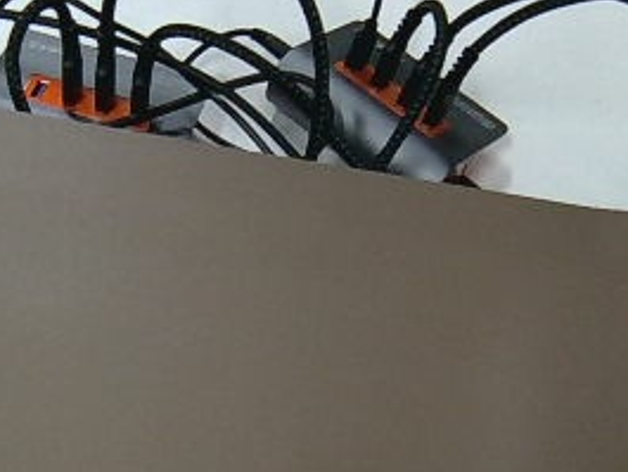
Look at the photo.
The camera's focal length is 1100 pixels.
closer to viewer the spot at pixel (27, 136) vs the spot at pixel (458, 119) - The spot at pixel (27, 136)
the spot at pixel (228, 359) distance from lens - 37.2 centimeters
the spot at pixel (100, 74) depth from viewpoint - 46.2 centimeters
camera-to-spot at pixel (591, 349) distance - 39.6 centimeters
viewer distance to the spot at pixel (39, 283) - 37.8 centimeters
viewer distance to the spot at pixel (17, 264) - 38.1 centimeters
